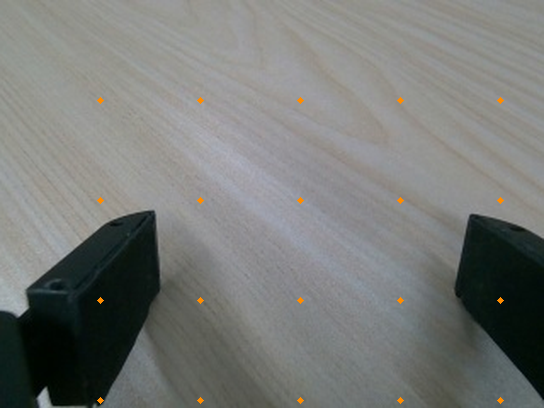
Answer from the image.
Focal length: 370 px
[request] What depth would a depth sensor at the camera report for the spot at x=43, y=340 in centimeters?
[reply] 5.7
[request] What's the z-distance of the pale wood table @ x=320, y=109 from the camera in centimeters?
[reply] 13.3
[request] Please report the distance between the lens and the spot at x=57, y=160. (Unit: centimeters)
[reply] 12.3
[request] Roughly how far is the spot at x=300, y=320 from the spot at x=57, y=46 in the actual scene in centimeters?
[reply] 14.5
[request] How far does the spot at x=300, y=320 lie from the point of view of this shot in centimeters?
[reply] 9.8
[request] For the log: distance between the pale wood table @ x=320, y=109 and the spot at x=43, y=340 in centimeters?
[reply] 10.8
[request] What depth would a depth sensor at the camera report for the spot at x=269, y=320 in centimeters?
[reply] 9.8
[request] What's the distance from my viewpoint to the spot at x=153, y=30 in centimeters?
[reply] 15.5
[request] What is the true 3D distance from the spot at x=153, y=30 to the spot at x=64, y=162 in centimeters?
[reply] 7.1
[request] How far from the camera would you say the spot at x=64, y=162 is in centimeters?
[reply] 12.2
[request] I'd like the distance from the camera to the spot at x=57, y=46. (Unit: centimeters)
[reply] 15.0
